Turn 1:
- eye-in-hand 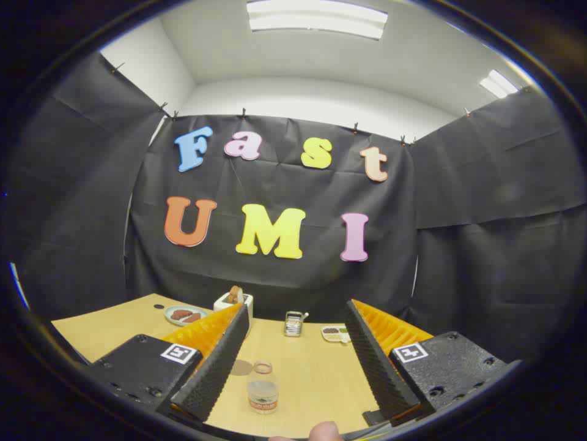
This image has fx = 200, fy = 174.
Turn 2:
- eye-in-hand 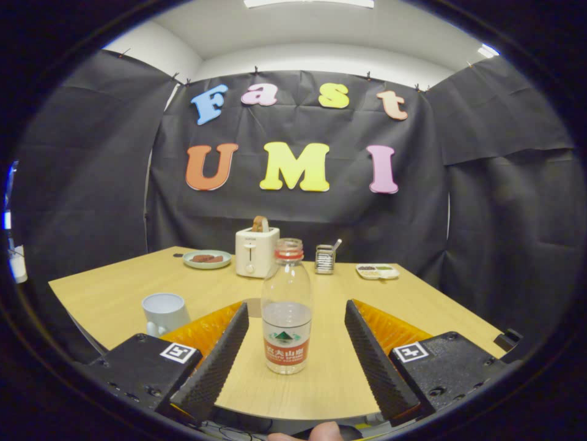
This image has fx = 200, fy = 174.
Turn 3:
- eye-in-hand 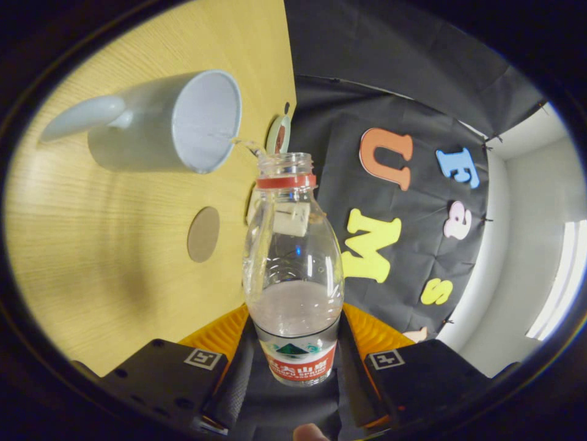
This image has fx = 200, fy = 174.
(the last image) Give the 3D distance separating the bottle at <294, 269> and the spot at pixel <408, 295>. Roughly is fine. Straight-line distance, the bottle at <294, 269> to the spot at pixel <408, 295>: 1138 mm.
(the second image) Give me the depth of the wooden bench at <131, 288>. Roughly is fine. The camera sees the wooden bench at <131, 288> at a depth of 406 mm.
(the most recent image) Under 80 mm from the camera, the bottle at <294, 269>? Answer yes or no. No
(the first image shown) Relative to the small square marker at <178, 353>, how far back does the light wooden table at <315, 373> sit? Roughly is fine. The difference in camera distance, the light wooden table at <315, 373> minus the small square marker at <178, 353>, is 380 mm.
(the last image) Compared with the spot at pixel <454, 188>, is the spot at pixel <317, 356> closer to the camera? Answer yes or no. Yes
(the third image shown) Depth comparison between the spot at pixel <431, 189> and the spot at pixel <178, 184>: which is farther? Ranking the spot at pixel <431, 189> and the spot at pixel <178, 184> by depth, the farther comes out as the spot at pixel <431, 189>.
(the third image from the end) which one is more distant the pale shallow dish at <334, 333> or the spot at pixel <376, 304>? Between the pale shallow dish at <334, 333> and the spot at pixel <376, 304>, the one lying at greater depth is the spot at pixel <376, 304>.
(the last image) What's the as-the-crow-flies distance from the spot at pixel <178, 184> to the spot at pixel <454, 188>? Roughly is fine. In the real scene, the spot at pixel <178, 184> and the spot at pixel <454, 188> are separated by 1336 mm, point to point.
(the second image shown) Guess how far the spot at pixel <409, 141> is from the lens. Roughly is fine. The spot at pixel <409, 141> is at a depth of 926 mm.
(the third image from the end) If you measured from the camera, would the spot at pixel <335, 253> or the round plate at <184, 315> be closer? Measured from the camera, the closer of the spot at pixel <335, 253> and the round plate at <184, 315> is the round plate at <184, 315>.
